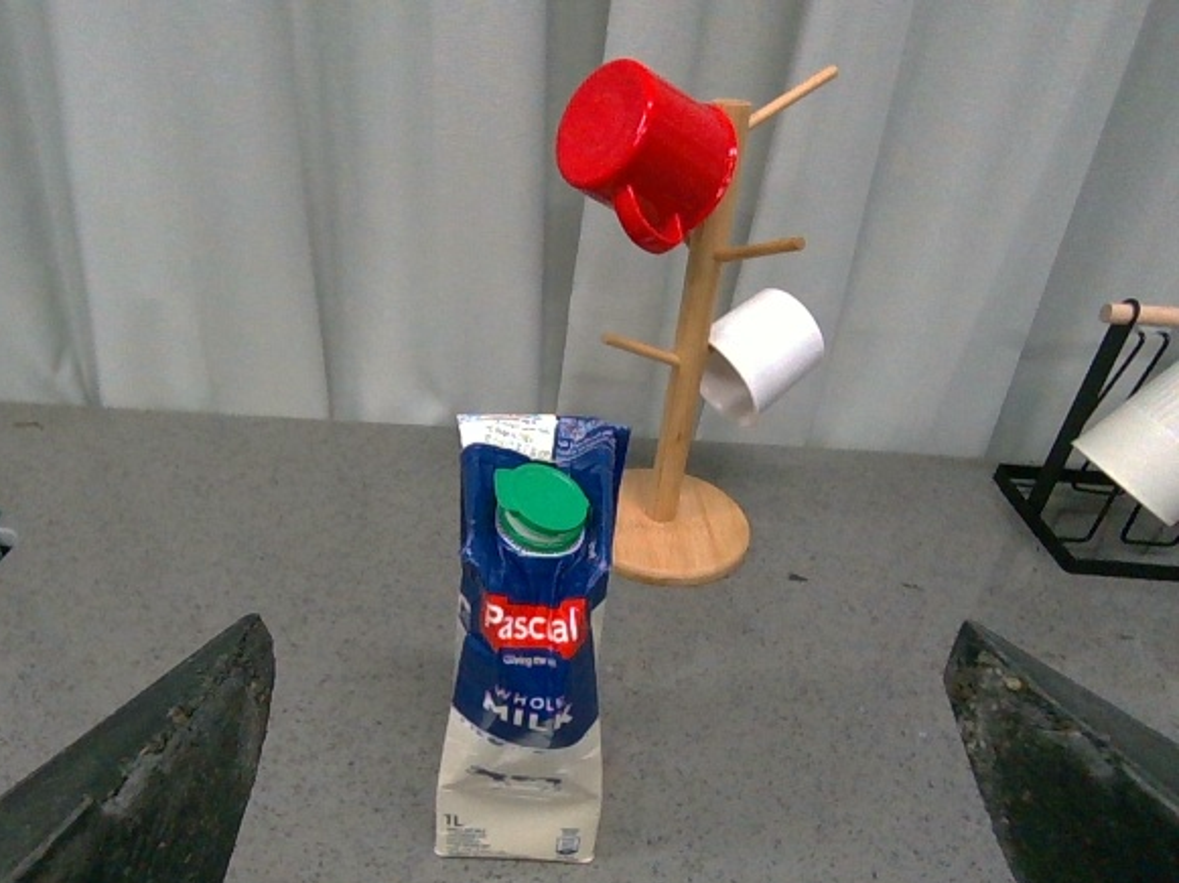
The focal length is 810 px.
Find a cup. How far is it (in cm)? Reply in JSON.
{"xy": [648, 151], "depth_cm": 39.1}
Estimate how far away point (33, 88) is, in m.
0.588
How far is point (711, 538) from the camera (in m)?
0.578
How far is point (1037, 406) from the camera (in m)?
0.718
